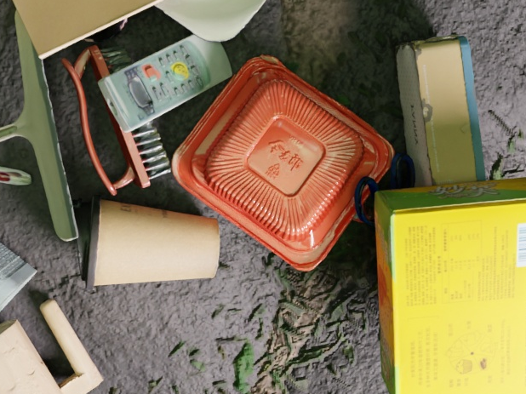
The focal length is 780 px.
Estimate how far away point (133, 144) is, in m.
0.736
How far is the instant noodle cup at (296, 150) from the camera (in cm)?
77.1
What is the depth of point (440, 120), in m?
0.761
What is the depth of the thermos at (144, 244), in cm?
77.5
